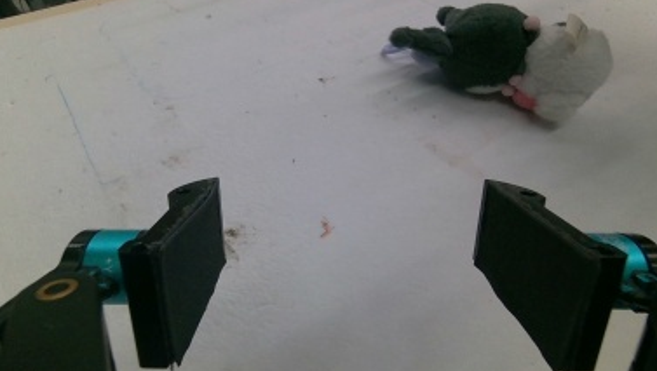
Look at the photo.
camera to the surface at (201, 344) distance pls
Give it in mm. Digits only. 159
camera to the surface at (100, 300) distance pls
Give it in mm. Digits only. 59
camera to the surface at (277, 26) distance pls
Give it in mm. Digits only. 375
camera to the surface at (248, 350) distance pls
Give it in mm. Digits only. 158
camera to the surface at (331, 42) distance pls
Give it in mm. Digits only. 353
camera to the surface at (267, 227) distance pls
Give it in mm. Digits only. 203
